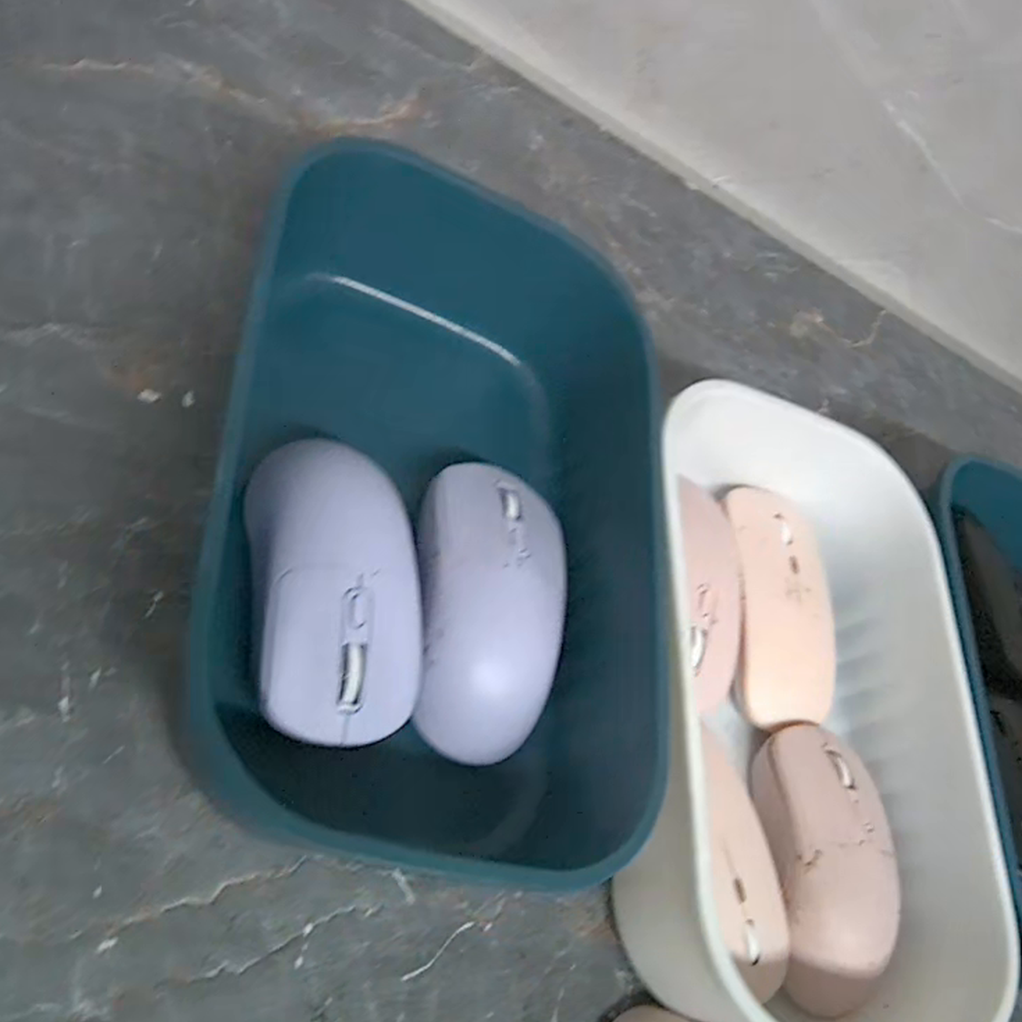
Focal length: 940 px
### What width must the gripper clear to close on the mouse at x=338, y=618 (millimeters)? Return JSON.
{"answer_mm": 57}

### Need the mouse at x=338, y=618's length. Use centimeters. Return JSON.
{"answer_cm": 10}

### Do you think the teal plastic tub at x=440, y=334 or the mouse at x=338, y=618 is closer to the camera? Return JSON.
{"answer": "mouse"}

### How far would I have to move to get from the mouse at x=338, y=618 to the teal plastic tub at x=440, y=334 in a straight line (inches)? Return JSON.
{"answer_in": 6}

